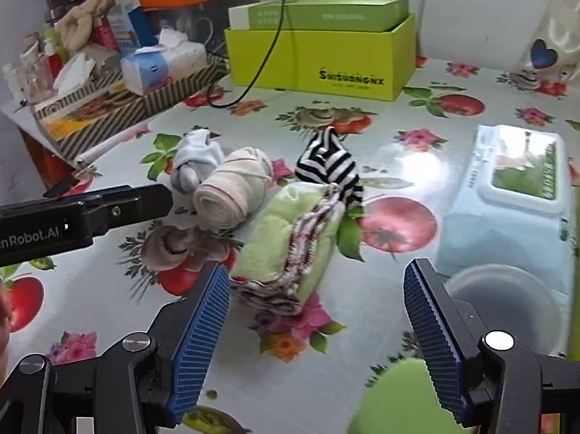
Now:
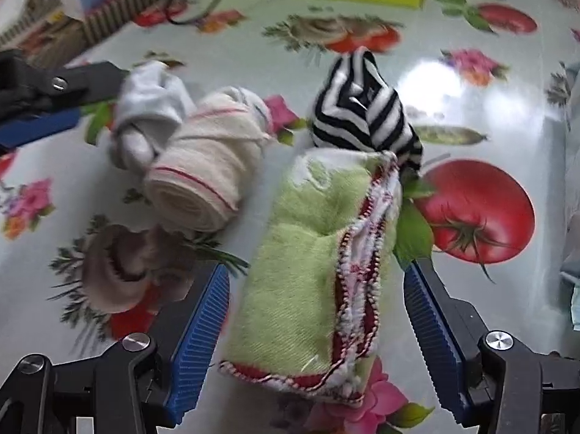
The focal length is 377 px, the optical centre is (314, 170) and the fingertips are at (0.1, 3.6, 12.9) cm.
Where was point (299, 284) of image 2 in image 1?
[273, 241]
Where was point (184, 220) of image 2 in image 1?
[214, 220]
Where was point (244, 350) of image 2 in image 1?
[238, 268]
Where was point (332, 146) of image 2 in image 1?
[304, 181]
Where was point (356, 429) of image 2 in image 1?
[298, 332]
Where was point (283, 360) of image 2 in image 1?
[258, 273]
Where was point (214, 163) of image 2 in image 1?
[235, 185]
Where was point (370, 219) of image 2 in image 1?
[315, 213]
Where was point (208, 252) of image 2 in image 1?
[227, 240]
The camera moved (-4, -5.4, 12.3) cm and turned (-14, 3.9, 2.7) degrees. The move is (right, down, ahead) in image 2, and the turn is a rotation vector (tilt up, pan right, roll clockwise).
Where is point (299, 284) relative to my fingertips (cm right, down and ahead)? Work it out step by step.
Same point in image 1: (273, 241)
Lens distortion: small
Corrected for the turn = (273, 241) rotated by (14, -3.9, -2.7) degrees = (249, 151)
Parallax in y = 151 - 284 = -133 px
Pixels from centre = 151 - 170 = -19 px
Depth = (focal length * move down - pixels from centre * move ahead) / parallax = (377 * (-5.4) - (-19) * 12.3) / (-133) = (-2035.8 - (-233.7)) / (-133) = -1802.1 / (-133) = 13.5 cm
Right of the camera = (x - centre x) * depth / focal length = (299 - 314) * 13.5 / 377 = -0.5 cm
Down from the camera = (y - centre y) * depth / focal length = (284 - 170) * 13.5 / 377 = 4.1 cm
From the fingertips = (right, down, depth) - fingertips = (-0.5, 4.1, 13.5) - (0.1, 3.6, 12.9) = (-0.6, 0.5, 0.6) cm
Would closing now pinch that exact spot? maybe
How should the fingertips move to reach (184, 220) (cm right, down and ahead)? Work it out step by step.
Same point in image 1: (214, 220)
Lens distortion: small
Corrected for the turn = (214, 220) rotated by (14, -3.9, -2.7) degrees = (187, 133)
Parallax in y = 133 - 220 = -87 px
Pixels from centre = 133 - 170 = -37 px
Depth = (focal length * move down - pixels from centre * move ahead) / parallax = (377 * (-5.4) - (-37) * 12.3) / (-87) = (-2035.8 - (-455.1)) / (-87) = -1580.7 / (-87) = 18.2 cm
Right of the camera: about -6.6 cm
Down from the camera: about 2.5 cm
From the fingertips = (right, down, depth) - fingertips = (-6.6, 2.5, 18.2) - (0.1, 3.6, 12.9) = (-6.7, -1.1, 5.3) cm
Would closing now pinch that exact spot? no
